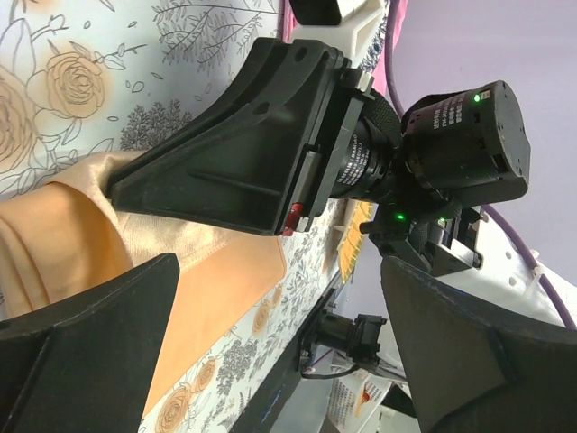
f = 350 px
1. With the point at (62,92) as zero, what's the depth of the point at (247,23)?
around 11.0 cm
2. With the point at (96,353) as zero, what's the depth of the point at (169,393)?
around 17.5 cm
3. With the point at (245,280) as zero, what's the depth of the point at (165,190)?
around -15.2 cm
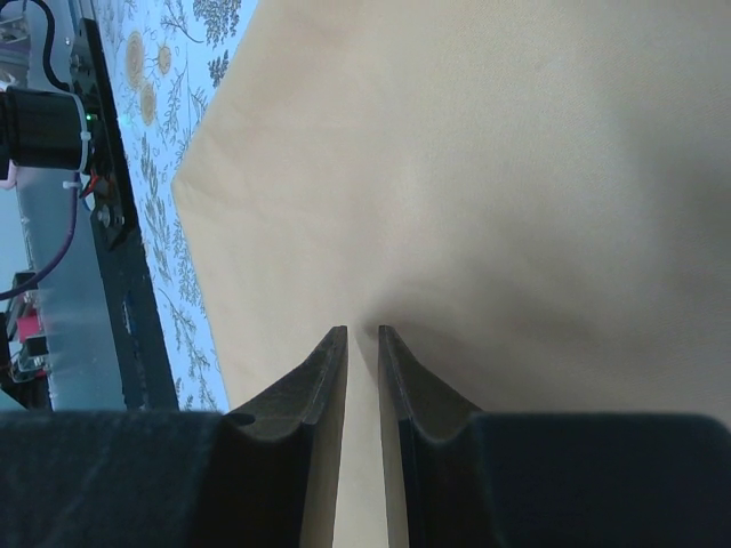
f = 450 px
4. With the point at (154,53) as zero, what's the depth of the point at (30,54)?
around 29.2 cm
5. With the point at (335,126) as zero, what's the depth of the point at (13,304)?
around 61.1 cm
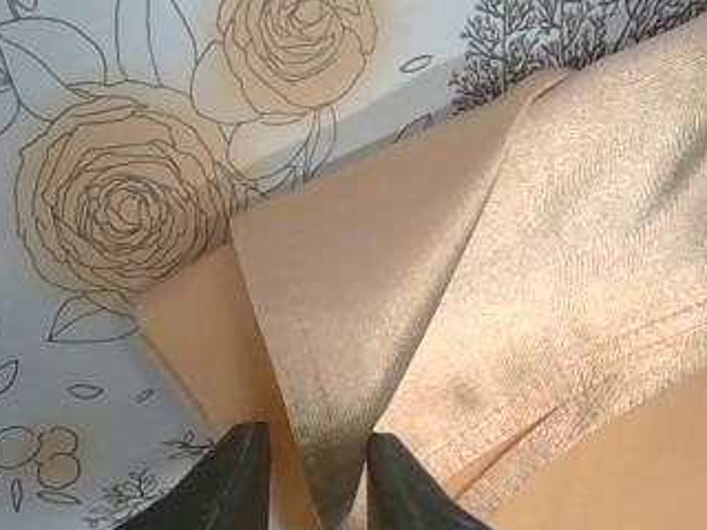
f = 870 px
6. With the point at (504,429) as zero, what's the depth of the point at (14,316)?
around -2.6 cm
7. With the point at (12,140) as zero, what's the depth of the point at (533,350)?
around 3.3 cm
